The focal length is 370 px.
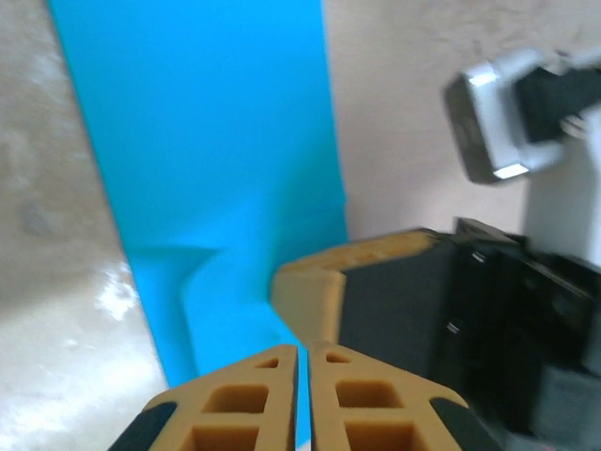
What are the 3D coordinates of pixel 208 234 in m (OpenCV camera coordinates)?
(-0.032, 0.004, 0.132)

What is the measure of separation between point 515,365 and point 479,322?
18mm

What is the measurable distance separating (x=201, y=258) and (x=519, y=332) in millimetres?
106

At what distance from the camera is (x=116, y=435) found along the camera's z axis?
0.122 meters

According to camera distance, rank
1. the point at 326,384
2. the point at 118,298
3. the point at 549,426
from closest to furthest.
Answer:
the point at 326,384 → the point at 549,426 → the point at 118,298

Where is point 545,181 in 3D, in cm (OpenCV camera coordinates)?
(8.7, -1.4, 12.6)

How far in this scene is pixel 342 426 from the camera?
57mm

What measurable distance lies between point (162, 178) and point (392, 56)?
0.423 ft

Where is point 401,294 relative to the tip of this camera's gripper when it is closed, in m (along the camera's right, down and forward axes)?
(0.033, -0.011, 0.026)

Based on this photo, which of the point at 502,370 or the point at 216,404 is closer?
the point at 216,404

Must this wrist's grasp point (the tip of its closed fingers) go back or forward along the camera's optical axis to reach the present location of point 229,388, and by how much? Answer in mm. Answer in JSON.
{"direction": "back", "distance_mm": 22}

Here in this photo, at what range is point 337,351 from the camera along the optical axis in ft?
0.273

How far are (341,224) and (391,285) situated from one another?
60 mm

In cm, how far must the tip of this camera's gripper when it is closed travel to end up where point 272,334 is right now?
6.8

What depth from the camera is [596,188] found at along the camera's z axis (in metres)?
0.105

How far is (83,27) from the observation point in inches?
3.84

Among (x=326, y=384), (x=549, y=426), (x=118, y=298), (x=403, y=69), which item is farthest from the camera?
(x=403, y=69)

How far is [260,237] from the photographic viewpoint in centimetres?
14.7

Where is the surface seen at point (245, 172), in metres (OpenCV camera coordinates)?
(-0.019, -0.019, 0.137)

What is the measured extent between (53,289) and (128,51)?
0.072 m

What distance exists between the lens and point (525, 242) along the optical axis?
0.447ft

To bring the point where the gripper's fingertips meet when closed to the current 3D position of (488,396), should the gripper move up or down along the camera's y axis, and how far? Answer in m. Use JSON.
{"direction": "down", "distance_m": 0.021}

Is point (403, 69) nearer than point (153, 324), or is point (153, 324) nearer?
point (153, 324)

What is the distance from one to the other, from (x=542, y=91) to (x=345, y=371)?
0.099 meters

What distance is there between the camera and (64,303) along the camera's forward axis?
0.106 m

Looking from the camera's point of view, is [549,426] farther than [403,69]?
No

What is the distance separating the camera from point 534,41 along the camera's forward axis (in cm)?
28.6
